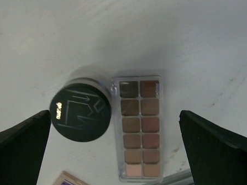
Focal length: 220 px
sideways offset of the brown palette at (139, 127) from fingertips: right 2.7 centimetres
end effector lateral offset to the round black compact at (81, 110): left 3.3 centimetres
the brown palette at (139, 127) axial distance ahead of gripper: 4.1 centimetres
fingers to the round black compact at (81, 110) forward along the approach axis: 4.2 centimetres
